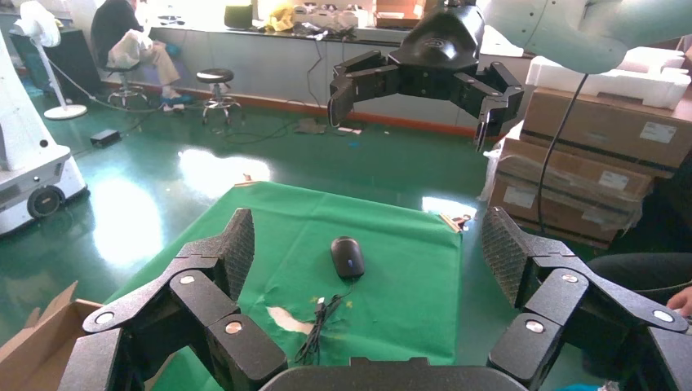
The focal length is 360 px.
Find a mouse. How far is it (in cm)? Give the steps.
Pixel: (348, 257)
Edge pixels: (340, 237), (354, 278)
Apparent span = sqrt((354 - 340)^2 + (278 - 237)^2) = 43 px
True span ≈ 8.6 cm
Distance = focal length * true span / apparent span = 360 * 8.6 / 43 = 72.0 cm
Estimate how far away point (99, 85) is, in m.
3.615
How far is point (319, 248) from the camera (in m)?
0.723
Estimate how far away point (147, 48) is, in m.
3.268
